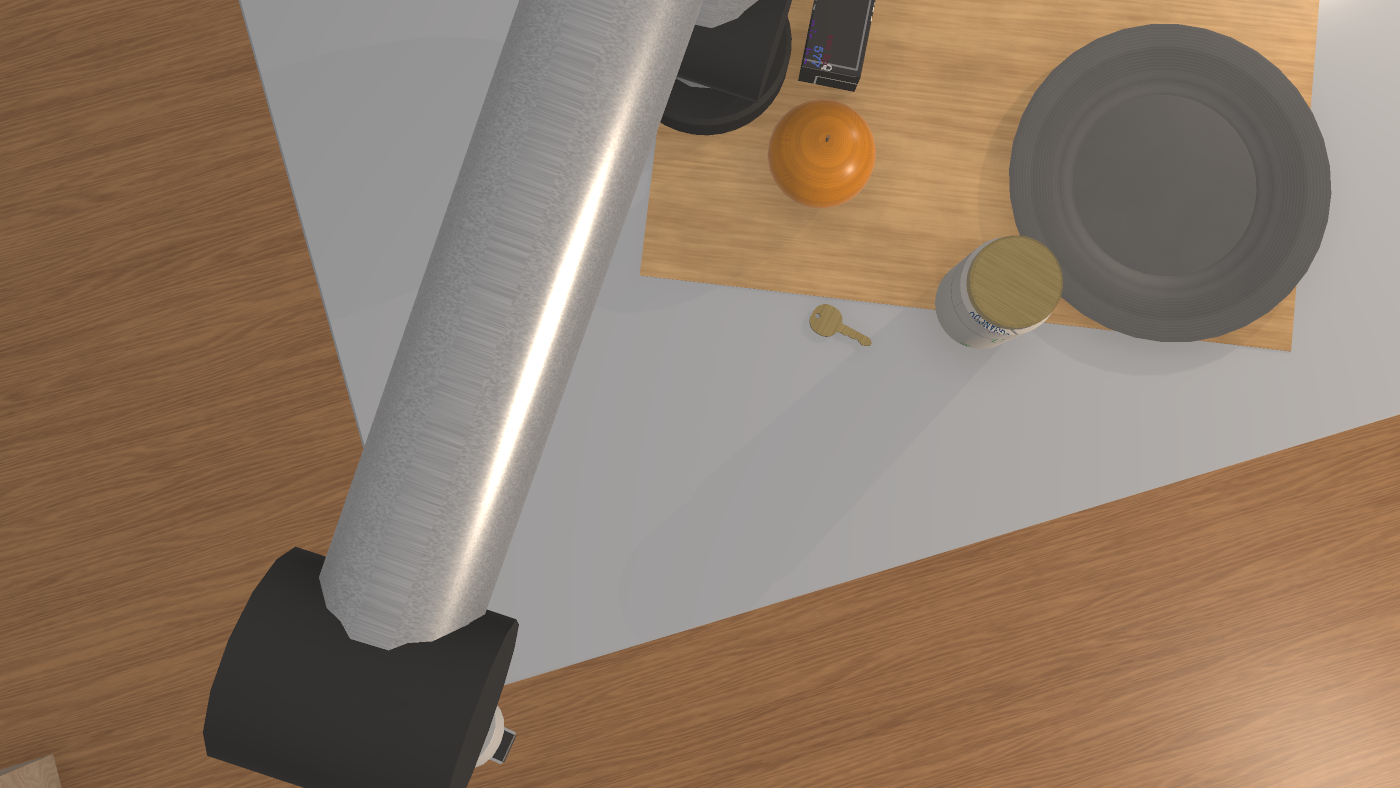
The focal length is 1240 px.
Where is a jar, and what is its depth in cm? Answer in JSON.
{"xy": [999, 292], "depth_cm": 86.4}
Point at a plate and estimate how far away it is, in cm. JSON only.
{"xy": [1171, 181], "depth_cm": 98.5}
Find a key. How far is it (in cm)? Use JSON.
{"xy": [834, 324], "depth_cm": 97.5}
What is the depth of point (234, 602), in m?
1.716
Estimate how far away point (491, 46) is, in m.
0.992
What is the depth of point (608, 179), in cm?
54.3
